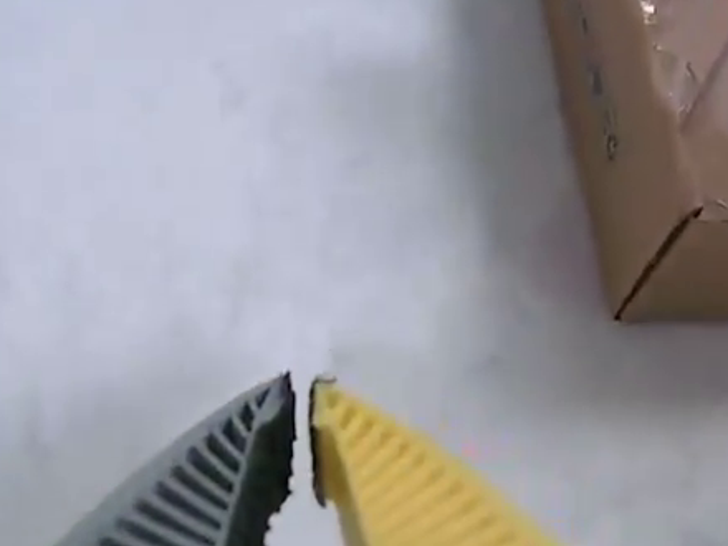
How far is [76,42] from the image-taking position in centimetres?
24.2

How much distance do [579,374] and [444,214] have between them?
2.27 inches

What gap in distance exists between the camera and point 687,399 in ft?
0.61

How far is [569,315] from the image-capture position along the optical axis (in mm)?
198

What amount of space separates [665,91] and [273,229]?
106 mm

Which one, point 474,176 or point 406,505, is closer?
point 406,505

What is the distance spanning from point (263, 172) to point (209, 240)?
1.08 inches

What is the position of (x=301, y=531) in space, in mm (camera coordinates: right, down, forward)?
(-14, 57, 168)

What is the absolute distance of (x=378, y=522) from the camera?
9.7 centimetres

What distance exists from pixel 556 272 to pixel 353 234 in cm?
5.7

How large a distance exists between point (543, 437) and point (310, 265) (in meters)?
0.07

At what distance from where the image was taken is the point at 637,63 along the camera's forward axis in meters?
0.18

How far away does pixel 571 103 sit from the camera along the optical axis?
22.9 cm

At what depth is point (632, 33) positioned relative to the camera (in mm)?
185

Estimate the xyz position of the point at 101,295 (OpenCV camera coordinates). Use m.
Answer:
(-0.069, 0.006, 0.196)

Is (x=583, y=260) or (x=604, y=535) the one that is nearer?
(x=604, y=535)

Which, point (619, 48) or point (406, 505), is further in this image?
point (619, 48)

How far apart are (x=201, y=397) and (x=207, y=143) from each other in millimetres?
81

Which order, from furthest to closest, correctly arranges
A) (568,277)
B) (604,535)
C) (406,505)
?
(568,277) > (604,535) > (406,505)

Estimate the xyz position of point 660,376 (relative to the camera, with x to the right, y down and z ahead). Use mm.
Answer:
(75, 26, 190)

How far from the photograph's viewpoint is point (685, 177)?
0.16m

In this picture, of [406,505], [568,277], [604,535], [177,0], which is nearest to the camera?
[406,505]

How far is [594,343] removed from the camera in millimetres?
194
